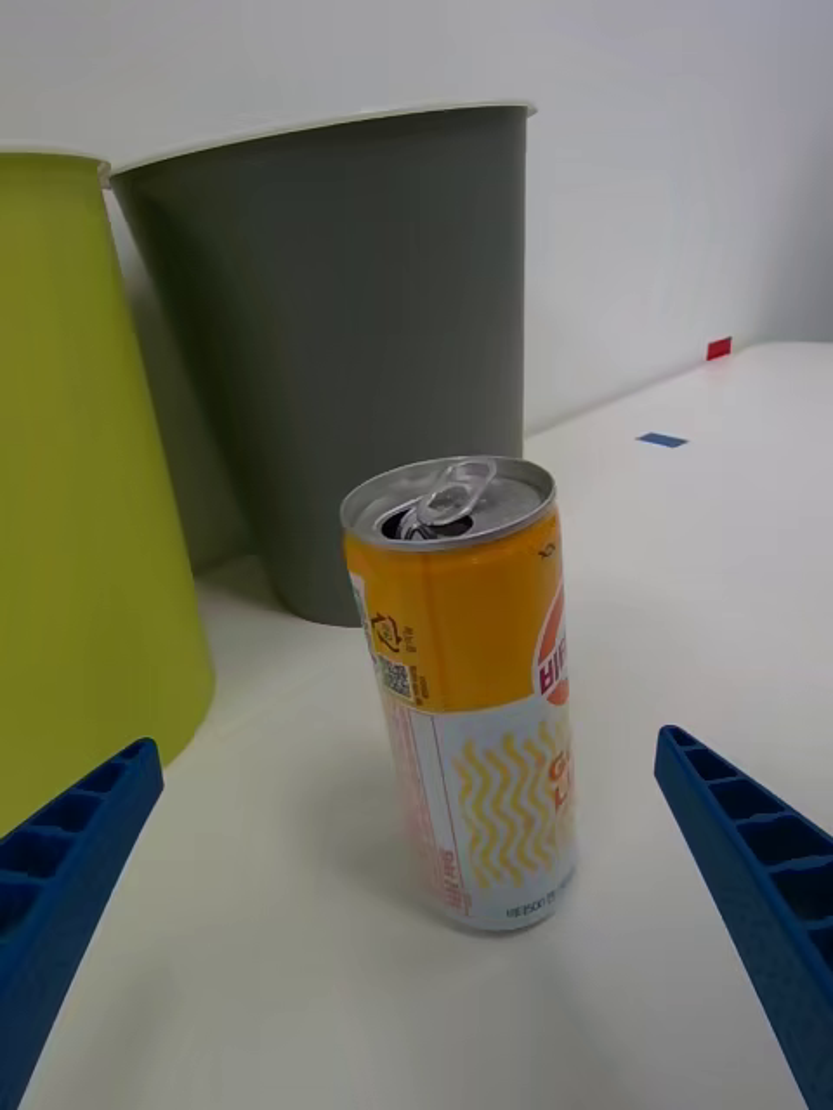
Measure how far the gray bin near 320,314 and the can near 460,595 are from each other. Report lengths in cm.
Between the gray bin near 320,314 and the can near 460,595, the distance is 18.0 cm.

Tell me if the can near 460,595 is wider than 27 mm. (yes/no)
yes

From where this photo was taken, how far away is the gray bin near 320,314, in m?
Relative to the camera, the gray bin near 320,314 sits at a depth of 0.282 m.

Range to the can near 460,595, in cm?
From where the picture was taken, the can near 460,595 is about 14.7 cm away.

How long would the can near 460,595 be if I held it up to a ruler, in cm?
Along its longest axis, the can near 460,595 measures 13.5 cm.

